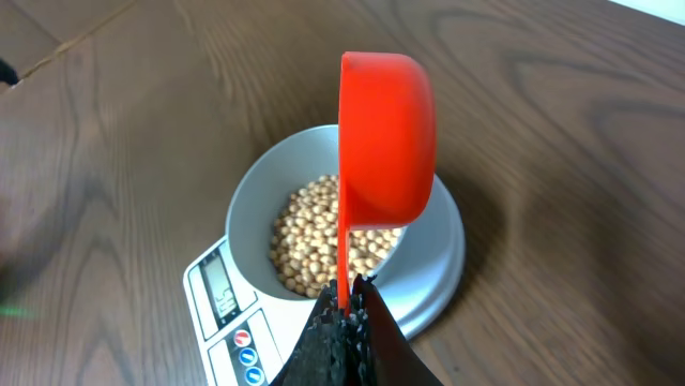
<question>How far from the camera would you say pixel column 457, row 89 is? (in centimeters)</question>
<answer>~32.5 centimeters</answer>
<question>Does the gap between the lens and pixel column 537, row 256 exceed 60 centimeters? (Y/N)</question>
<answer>N</answer>
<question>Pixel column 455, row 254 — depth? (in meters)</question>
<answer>~0.221 meters</answer>
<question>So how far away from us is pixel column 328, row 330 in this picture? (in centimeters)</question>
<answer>~7.4 centimeters</answer>
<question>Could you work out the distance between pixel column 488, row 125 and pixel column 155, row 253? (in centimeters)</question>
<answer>~33.9 centimeters</answer>
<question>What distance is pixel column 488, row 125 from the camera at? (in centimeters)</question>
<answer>~29.4 centimeters</answer>
